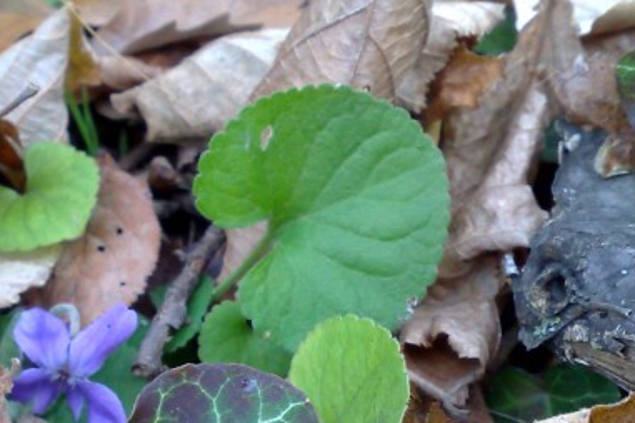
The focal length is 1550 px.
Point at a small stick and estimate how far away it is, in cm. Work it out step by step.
Position in the image: (177, 302)
Endpoints: (139, 375), (217, 227)
Apparent size = √((217 - 139)² + (375 - 227)²) = 167 px
Actual size ≈ 2.5 cm
Depth = focal length · actual size / apparent size = 1550 · 2.5 / 167 = 23.2 cm
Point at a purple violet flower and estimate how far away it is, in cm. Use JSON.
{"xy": [72, 365], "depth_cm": 21.5}
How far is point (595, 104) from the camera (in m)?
0.234
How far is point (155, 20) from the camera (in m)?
0.278
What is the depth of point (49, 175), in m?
0.242
